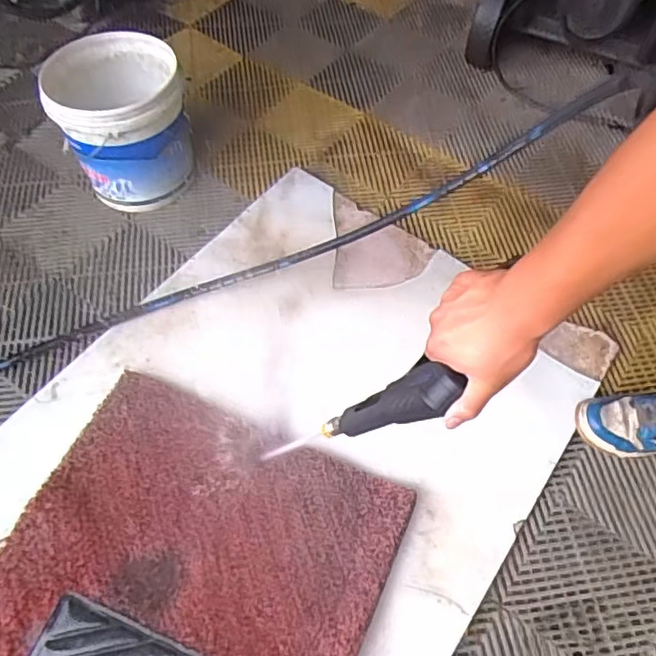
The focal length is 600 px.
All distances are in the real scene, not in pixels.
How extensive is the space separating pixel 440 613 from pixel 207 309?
2.149ft

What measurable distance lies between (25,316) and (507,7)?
1291 mm

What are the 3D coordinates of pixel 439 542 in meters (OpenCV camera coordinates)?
(0.172, 0.329, 0.918)

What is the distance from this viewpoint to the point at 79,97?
3.967 feet

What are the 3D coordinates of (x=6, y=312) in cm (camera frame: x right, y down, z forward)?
(-62.2, -3.1, 115.7)

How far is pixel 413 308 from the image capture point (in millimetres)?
1185

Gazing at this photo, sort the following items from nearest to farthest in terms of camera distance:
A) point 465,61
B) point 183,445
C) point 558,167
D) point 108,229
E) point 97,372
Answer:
point 183,445 → point 97,372 → point 108,229 → point 558,167 → point 465,61

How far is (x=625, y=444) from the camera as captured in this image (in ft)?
3.26

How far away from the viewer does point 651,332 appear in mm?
1165

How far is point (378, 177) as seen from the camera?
1.40 metres

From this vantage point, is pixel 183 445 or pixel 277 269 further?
pixel 277 269

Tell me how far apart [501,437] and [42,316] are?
0.88 metres

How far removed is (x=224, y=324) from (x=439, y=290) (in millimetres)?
431

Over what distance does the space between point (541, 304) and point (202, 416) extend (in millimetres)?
664

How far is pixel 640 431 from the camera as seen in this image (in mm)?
975

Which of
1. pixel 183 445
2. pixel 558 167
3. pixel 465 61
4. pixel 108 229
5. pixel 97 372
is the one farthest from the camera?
pixel 465 61

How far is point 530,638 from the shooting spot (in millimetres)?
865

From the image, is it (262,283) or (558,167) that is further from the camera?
(558,167)

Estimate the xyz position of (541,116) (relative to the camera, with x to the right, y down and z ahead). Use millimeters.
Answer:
(549, -545, 1539)

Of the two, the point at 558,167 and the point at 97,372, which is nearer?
the point at 97,372

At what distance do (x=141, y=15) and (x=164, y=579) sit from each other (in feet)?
5.28

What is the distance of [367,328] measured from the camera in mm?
1166

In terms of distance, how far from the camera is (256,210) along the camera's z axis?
1305mm
